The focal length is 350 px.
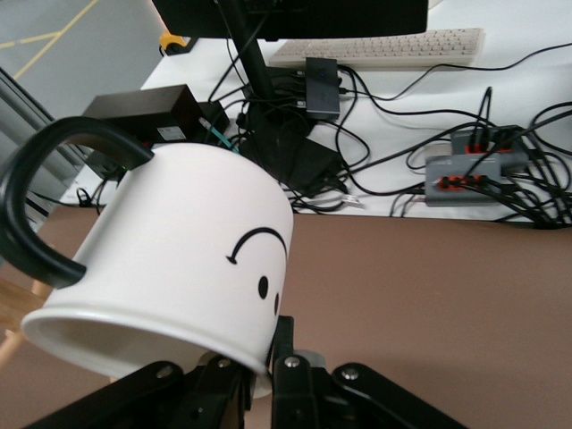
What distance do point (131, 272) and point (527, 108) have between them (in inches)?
25.36

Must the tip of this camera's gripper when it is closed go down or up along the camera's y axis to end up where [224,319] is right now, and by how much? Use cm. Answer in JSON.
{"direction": "up", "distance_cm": 2.9}

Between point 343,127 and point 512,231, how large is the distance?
1.091 ft

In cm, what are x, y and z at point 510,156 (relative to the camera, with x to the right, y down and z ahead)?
(30.6, -8.5, 47.4)

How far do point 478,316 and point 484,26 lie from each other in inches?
24.22

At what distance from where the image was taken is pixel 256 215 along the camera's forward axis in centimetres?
13.9

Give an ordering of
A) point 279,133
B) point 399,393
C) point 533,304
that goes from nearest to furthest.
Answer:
point 399,393, point 533,304, point 279,133

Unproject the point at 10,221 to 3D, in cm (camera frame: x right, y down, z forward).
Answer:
(-7.6, 0.1, 9.4)

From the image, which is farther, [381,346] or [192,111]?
[192,111]

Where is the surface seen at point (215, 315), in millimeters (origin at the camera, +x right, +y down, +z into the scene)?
(-23, 31, 110)

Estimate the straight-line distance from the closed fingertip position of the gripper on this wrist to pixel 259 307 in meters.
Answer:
0.047

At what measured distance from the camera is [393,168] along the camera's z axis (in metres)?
0.553

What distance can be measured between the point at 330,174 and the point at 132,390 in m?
0.487

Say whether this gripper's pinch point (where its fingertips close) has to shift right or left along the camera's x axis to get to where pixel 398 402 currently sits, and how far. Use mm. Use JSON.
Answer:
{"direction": "right", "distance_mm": 41}

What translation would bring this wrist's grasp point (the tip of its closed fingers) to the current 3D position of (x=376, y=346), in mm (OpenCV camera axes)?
(111, 85, 233)

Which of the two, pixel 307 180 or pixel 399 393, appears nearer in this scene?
pixel 399 393

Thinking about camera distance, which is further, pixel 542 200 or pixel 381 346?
pixel 542 200

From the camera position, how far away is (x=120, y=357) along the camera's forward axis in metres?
0.155

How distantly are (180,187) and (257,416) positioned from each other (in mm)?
349

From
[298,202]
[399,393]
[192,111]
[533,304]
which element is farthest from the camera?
[192,111]

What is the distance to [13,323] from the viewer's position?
0.821 feet

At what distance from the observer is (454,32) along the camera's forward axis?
0.680 meters

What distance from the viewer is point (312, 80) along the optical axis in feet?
2.173

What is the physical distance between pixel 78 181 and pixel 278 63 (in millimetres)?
524

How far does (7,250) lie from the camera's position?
9.5cm

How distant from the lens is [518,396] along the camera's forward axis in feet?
1.100

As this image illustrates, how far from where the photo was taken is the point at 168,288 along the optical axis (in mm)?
107
